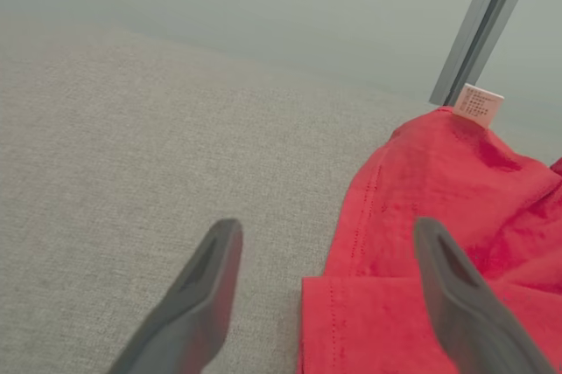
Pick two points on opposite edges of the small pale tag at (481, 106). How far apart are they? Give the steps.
Actual size ~ 2.8 cm
Endpoints: (458, 95), (496, 113)
Apparent size = sqrt((496 - 458)**2 + (113 - 95)**2) = 42 px
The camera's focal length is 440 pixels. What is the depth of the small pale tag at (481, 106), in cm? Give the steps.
Depth = focal length * actual size / apparent size = 440 * 2.8 / 42 = 29.3 cm
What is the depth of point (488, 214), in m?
0.24
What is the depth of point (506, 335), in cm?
7.1
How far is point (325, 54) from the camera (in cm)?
71.9
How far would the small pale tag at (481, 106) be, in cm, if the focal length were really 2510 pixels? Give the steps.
Depth = focal length * actual size / apparent size = 2510 * 2.8 / 42 = 167.3 cm
